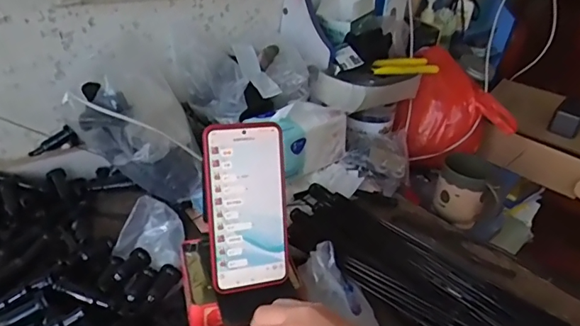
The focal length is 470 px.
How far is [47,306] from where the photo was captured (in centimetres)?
45.2

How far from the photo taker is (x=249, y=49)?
80.9 cm

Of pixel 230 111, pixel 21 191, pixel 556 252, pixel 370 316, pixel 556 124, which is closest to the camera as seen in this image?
pixel 370 316

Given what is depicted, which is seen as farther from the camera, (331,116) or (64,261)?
(331,116)

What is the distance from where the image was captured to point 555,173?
0.932m

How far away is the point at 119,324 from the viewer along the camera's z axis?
458 millimetres

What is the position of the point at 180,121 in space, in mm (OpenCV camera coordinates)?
(-145, -55, 622)

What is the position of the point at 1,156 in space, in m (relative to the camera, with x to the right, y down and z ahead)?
(-0.391, -0.009, 0.640)

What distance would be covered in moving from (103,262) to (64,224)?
102 millimetres

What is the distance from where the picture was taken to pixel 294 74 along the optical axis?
73.3 centimetres

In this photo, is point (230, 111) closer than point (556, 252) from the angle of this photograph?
Yes

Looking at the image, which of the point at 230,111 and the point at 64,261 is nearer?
the point at 64,261

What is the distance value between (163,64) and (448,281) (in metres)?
0.522

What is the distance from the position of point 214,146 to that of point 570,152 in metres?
0.766

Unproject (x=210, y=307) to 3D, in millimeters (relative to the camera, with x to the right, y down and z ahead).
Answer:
(-78, 143, 468)

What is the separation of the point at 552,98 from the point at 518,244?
34.4 cm

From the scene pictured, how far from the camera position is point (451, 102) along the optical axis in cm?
87.9

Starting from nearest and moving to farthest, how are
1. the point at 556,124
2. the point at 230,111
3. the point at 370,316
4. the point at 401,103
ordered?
the point at 370,316 < the point at 230,111 < the point at 401,103 < the point at 556,124

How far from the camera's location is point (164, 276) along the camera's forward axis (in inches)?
20.32

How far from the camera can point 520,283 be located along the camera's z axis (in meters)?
0.613

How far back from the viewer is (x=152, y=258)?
54.7cm

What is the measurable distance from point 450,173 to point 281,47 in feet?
1.127

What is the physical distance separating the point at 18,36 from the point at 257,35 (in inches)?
14.77
